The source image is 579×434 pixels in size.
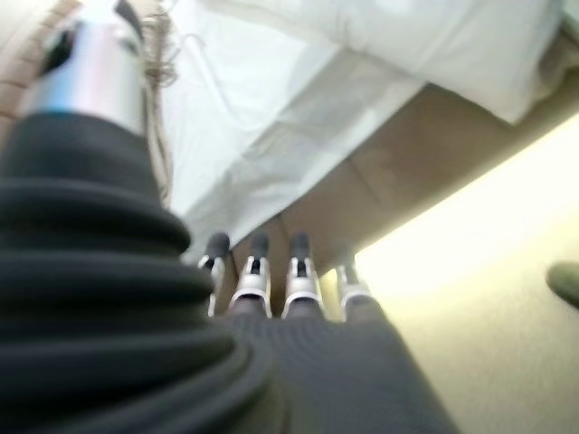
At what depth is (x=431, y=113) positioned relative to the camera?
43.7 cm

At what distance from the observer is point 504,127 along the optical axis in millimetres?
386

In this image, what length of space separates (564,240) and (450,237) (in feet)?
0.502

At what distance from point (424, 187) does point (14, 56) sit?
4.881ft

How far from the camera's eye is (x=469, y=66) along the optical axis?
33.6cm

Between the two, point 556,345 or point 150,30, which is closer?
point 556,345

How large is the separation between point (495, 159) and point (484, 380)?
1.146ft

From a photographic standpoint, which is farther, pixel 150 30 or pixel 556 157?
pixel 150 30

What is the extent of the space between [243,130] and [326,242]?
25.9 cm

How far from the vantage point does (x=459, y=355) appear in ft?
1.505

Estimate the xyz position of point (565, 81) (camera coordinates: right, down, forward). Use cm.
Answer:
(38.9, -18.0, 33.5)

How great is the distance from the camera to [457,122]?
0.414 meters

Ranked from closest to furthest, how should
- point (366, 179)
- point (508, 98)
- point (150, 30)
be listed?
point (508, 98) < point (366, 179) < point (150, 30)

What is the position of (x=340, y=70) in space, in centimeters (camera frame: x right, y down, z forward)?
(11.8, -23.8, 42.6)

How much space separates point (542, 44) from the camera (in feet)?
0.942

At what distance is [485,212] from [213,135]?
0.531 meters

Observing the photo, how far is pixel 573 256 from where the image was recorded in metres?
0.399

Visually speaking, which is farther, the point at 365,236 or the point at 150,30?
the point at 150,30

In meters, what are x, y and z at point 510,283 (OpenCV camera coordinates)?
(0.401, 0.103, 0.439)

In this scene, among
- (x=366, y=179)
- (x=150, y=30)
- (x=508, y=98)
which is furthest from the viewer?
(x=150, y=30)

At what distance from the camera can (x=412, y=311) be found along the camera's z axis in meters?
0.520

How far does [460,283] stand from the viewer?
483 mm

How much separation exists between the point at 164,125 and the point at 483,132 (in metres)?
0.708
